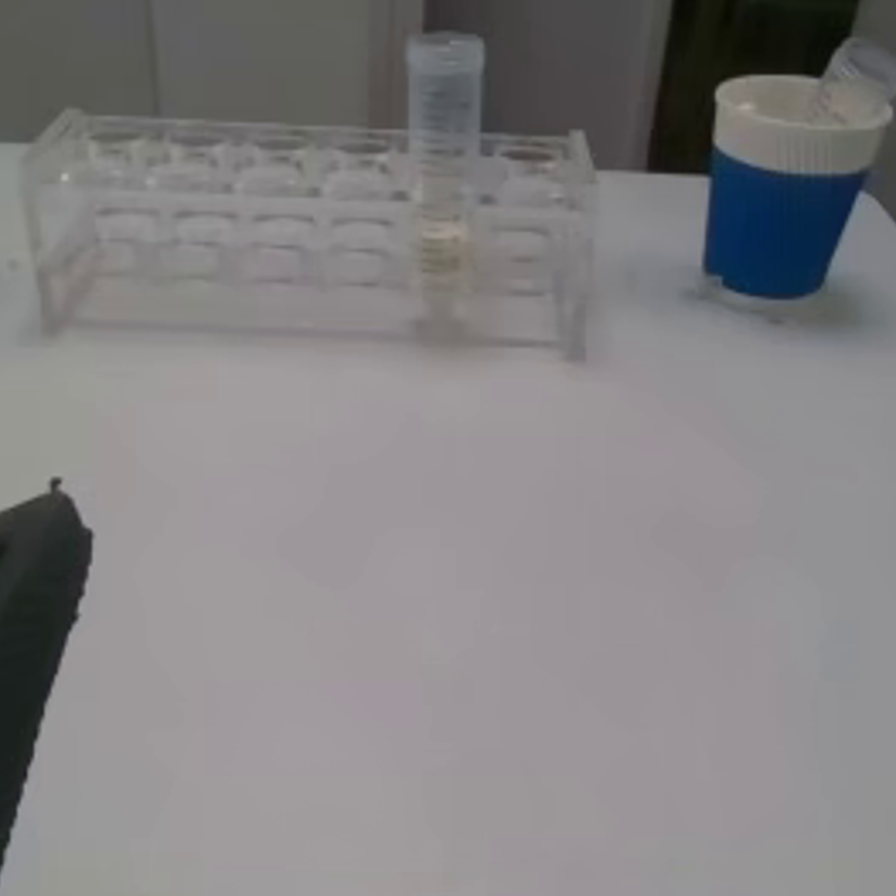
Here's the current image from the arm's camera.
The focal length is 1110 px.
In image pixels, stepping by dx = x of the emptied graduated tube seen at (x=441, y=52) minus x of the blue-and-white paper cup seen at (x=788, y=165) moves you which way, right or left?
Answer:
left
In a pixel editor, which arrow, right or left, would you hold to drag a marker placed on the blue-and-white paper cup seen at (x=788, y=165) over to the emptied graduated tube seen at (x=441, y=52)?
Answer:
left
